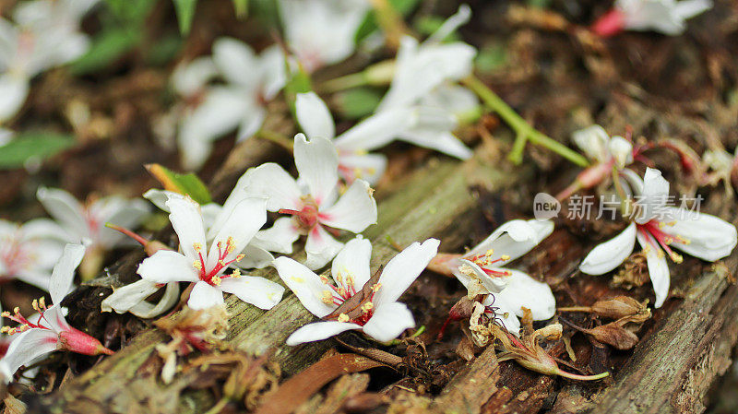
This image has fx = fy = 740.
(1) dist the white petal with red veins at [656, 269] to the white flower at [357, 291] (cm)? No need to be exact.
Solution: Just about 9 cm.
(2) Between the flower stem at [520, 125] and the green leaf at [106, 50], how far is it (cm)? No need to be exact.
Solution: The distance is about 19 cm.
(3) For the log: distance between pixel [318, 34] and the white flower petal at [513, 239] (cm)? No need to be exact.
Solution: Straight line: 16 cm.
(4) What's the camera depth reading for the white flower petal at [513, 239] (cm)? No need to be exact.
Solution: Depth: 22 cm.
